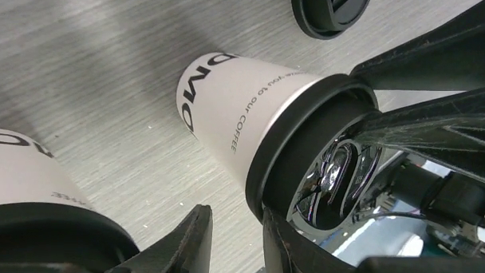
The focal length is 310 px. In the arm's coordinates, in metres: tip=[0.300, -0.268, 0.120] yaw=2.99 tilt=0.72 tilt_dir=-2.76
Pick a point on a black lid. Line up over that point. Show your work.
Black lid: pixel (326, 5)
Spot straight below the gripper: (146, 137)
Gap right in the image ≈ 0.144 m
Gap up in the image ≈ 0.081 m
Image right, in the arm's axes = (cos(yaw), sin(yaw)) = (cos(2.99), sin(2.99)) = (-0.989, 0.151)
Image up, in the arm's axes = (-sin(yaw), cos(yaw)) = (-0.151, -0.989)
Move = gap right × image right + gap up × image up = 0.144 × (-0.989, 0.151) + 0.081 × (-0.151, -0.989) = (-0.155, -0.058) m
Target = tip + move = (0.300, -0.268) + (-0.155, -0.058) = (0.145, -0.326) m
Distance to move = √((-0.155)² + (-0.058)²) = 0.165 m
Lined up before moving (within 0.02 m)? 0.165 ≥ 0.02, so no
